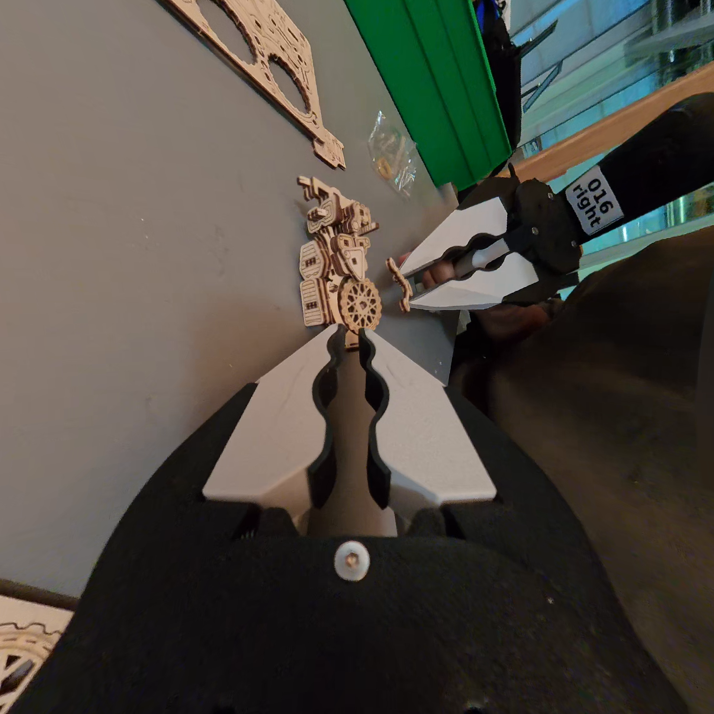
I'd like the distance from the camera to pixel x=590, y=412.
About 9.2 inches from the camera.

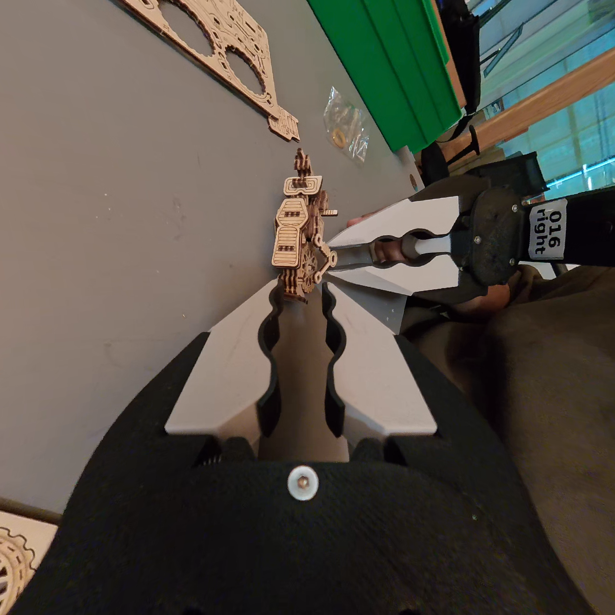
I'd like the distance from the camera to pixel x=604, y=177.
About 157.0 inches from the camera.

